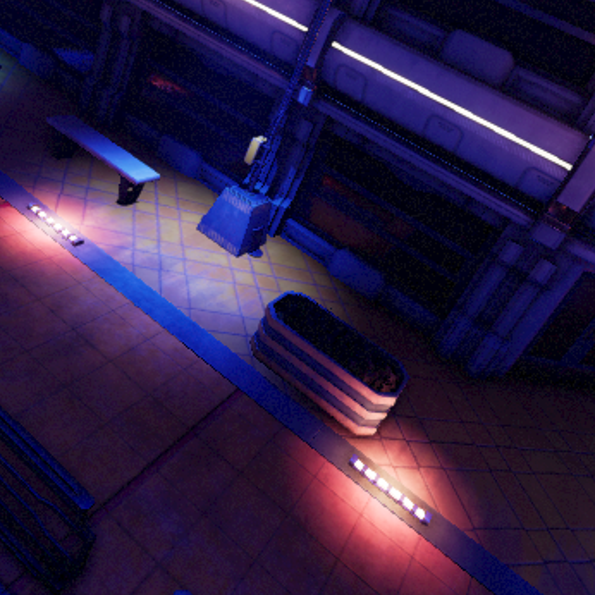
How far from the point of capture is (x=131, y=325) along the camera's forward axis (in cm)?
799

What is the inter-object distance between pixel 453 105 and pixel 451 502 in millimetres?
5767

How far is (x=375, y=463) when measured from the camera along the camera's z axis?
7.87 meters

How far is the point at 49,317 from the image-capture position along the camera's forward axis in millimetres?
7490

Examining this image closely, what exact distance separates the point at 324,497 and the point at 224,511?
1310 millimetres

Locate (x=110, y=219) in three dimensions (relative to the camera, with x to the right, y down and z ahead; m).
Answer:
(-3.36, -1.46, 9.82)

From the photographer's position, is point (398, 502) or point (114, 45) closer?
point (398, 502)

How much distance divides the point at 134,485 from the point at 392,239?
6.69 meters

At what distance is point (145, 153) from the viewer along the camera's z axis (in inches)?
489

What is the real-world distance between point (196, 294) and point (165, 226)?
1993mm

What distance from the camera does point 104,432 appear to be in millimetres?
6531

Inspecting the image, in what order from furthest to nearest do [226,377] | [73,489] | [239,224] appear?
[239,224] > [226,377] > [73,489]

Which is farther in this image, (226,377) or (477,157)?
(477,157)

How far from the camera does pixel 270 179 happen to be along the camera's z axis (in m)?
11.4

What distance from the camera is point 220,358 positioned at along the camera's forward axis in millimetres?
8185

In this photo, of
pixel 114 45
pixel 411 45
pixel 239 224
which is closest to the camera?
pixel 411 45

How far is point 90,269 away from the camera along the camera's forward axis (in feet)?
28.1

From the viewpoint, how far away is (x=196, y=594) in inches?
223

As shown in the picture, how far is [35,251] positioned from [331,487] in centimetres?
545

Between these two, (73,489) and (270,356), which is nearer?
(73,489)

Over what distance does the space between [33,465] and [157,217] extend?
6561 millimetres

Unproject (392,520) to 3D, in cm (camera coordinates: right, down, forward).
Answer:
(117, 266, 726)

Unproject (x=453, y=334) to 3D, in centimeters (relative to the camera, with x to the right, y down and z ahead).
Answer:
(289, 61, 1041)
